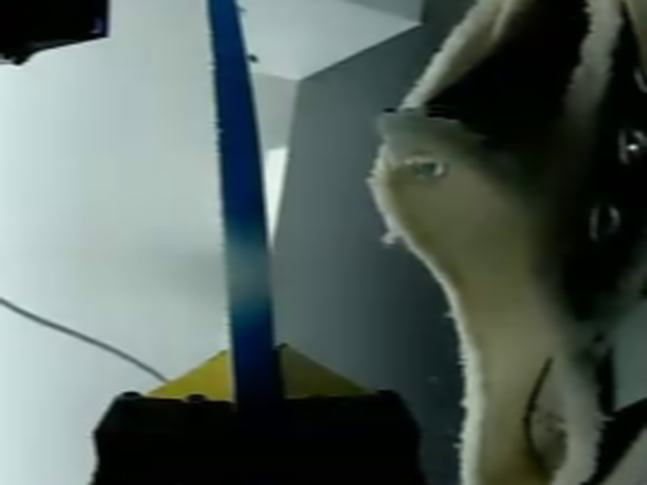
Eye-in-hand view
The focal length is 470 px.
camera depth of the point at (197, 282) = 1595 millimetres
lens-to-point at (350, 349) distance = 398 millimetres
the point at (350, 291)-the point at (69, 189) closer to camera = the point at (350, 291)
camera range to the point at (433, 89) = 113 millimetres
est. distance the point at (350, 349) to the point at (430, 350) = 125 millimetres
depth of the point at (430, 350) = 283 millimetres
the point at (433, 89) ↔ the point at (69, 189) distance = 1553 millimetres
